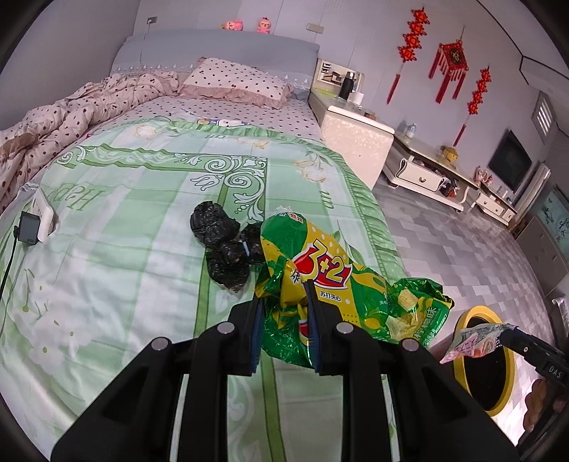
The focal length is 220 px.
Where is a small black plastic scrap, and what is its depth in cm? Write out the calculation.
Position in the image: (212, 226)
Edge pixels: (198, 240), (224, 211)
Span in the image = √((224 − 198)² + (240 − 211)²) = 39 px
Real span ≈ 6.3 cm
Distance from the camera = focal length × real span / span in the image = 220 × 6.3 / 39 = 35.5 cm
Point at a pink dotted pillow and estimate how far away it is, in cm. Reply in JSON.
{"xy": [218, 79], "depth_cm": 121.5}
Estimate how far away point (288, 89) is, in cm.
150.2
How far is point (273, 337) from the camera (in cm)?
10.9
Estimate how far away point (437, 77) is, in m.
1.587
